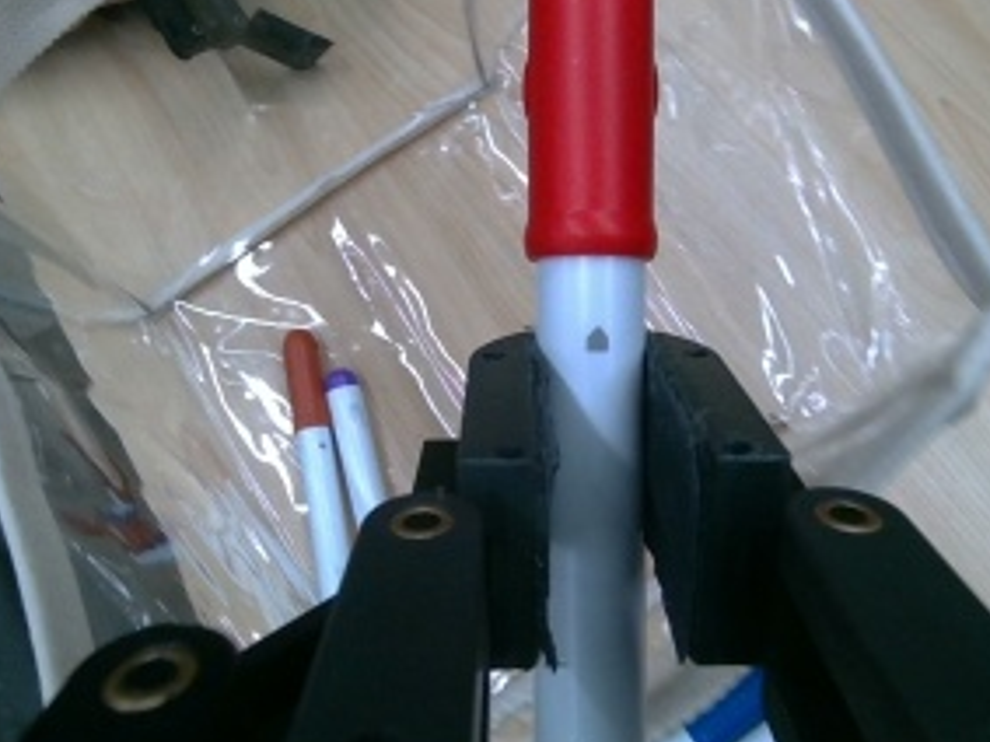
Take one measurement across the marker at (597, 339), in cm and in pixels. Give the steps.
True size ≈ 1.4 cm
Opposite edges: (540, 339), (645, 339)
Size in the image = 645 - 540 = 105 px
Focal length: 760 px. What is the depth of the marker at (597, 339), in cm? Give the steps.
Distance from the camera = focal length × true size / size in the image = 760 × 1.4 / 105 = 10.1 cm
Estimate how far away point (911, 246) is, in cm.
34.7
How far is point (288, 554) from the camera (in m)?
0.326
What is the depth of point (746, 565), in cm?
7.6
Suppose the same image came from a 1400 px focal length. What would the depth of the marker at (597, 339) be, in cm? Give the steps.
Distance from the camera = focal length × true size / size in the image = 1400 × 1.4 / 105 = 18.7 cm
